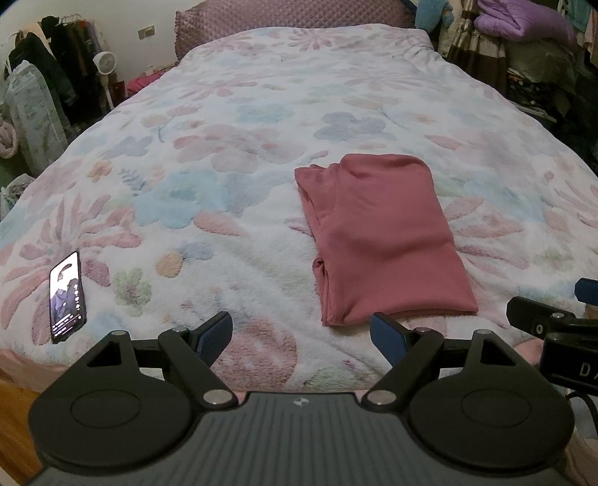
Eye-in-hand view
How far is the surface at (462, 289) located from the phone at (67, 297) in cm?
Answer: 51.5 cm.
Give me the direct distance from the surface at (383, 26) to the floral bedspread at (239, 157). Answer in cm.
Answer: 161.7 cm.
Depth reading at the floral bedspread at (239, 157) in cm?
Answer: 48.9 cm.
Taking depth into account, what's the distance between the dusty-red garment at (377, 239) and the surface at (69, 294) in cm?
Answer: 42.7 cm.
Length of the straight line joining the surface at (81, 151) and the surface at (188, 202) in cm?
Answer: 65.2 cm.
What distance separates the phone at (67, 297) from the camera in cm?
Answer: 29.4 cm.
Distance of the surface at (383, 26) from the lens in cm?
Answer: 129.7 cm.
depth of the surface at (192, 48) relative to the surface at (188, 202), how much more
Answer in cm.
Answer: 126.5 cm.
